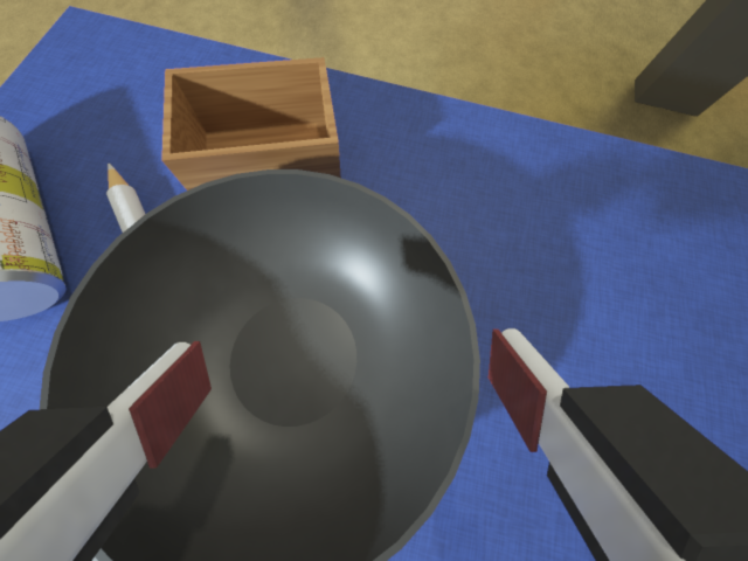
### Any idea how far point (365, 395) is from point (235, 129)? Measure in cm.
22.4

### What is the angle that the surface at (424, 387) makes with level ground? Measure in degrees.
53

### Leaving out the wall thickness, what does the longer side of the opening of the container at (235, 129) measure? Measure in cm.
9.3

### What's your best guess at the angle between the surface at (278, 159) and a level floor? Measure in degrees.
90

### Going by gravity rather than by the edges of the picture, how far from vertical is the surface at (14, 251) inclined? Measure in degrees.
34

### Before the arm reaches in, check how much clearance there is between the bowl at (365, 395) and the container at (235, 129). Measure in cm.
2.2

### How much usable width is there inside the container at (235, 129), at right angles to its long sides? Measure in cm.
6.2

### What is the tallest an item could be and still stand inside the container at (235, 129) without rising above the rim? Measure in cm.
5.0

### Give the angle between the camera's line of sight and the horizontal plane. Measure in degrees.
71

